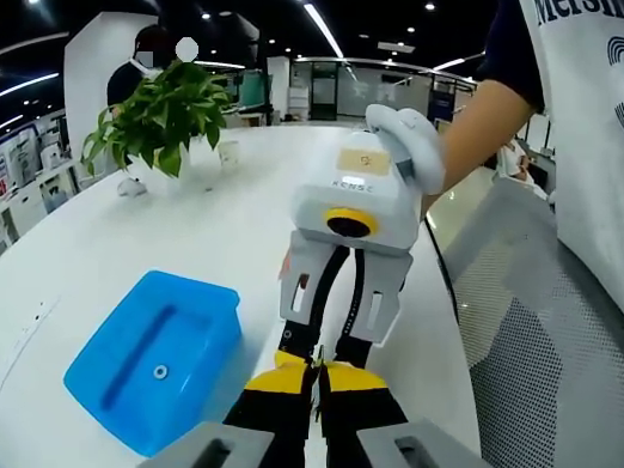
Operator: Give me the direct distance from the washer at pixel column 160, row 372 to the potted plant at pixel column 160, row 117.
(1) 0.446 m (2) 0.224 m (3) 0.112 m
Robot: 1
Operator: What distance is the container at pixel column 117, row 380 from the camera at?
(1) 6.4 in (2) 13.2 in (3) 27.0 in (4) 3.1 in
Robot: 1
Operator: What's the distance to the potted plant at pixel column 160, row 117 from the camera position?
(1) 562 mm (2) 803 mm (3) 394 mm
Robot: 3
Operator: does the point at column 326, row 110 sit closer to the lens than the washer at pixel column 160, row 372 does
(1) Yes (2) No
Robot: 2
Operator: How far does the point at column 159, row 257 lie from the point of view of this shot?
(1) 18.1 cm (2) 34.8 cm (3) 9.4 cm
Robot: 2
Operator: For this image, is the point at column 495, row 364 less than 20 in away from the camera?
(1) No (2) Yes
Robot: 2
